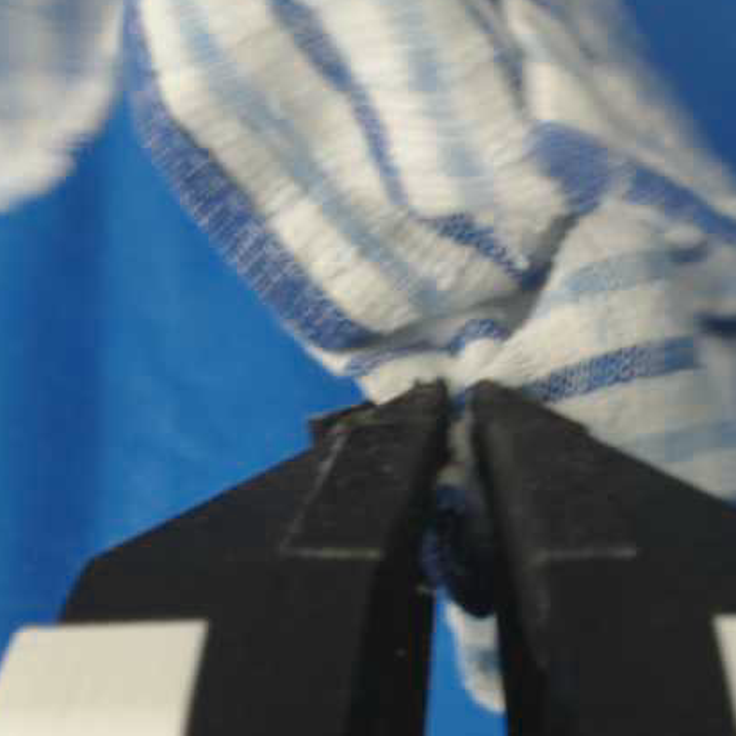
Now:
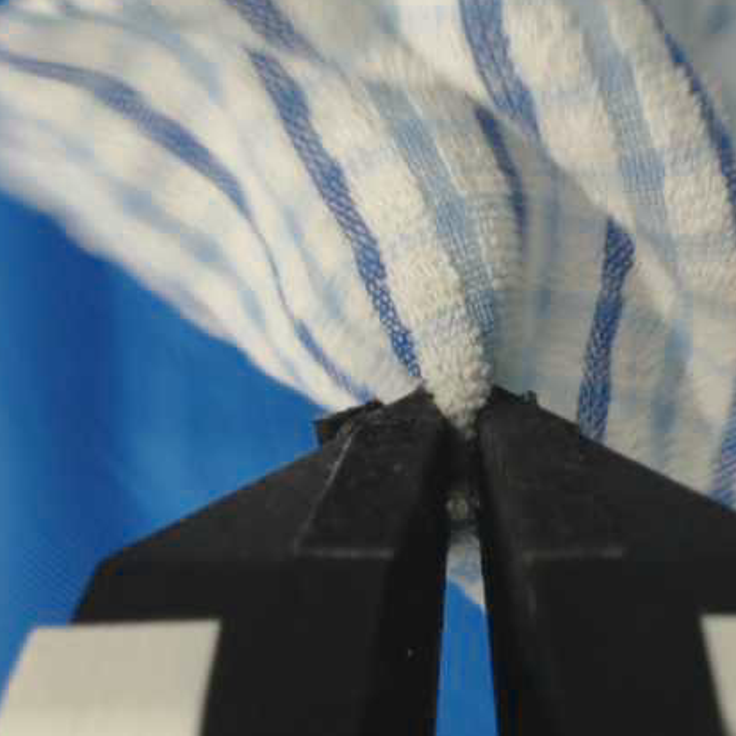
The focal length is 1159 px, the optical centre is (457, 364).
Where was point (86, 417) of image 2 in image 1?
[50, 507]
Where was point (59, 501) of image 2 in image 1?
[12, 598]
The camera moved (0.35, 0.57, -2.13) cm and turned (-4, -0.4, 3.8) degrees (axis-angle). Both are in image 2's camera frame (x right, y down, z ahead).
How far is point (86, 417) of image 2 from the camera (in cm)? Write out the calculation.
In image 1: (50, 507)
Lens distortion: small
Without the rotation = (50, 507) rotated by (4, 0.4, -3.8) degrees = (69, 451)
Shift in y = 451 − 417 = 34 px
Pixels from centre = 451 − 364 = 87 px
Depth = (focal length × move down − pixels from centre × move ahead) ÷ shift = (1159 × 0.57 − 87 × (-2.13)) ÷ 34 = (660.63 − (-185.31)) ÷ 34 = 845.94 ÷ 34 = 24.9 cm
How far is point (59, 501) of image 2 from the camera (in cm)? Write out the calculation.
In image 1: (12, 598)
Lens distortion: small
Without the rotation = (12, 598) rotated by (4, 0.4, -3.8) degrees = (40, 543)
Shift in y = 543 − 501 = 42 px
Pixels from centre = 543 − 364 = 179 px
Depth = (focal length × move down − pixels from centre × move ahead) ÷ shift = (1159 × 0.57 − 179 × (-2.13)) ÷ 42 = (660.63 − (-381.27)) ÷ 42 = 1041.9 ÷ 42 = 24.8 cm
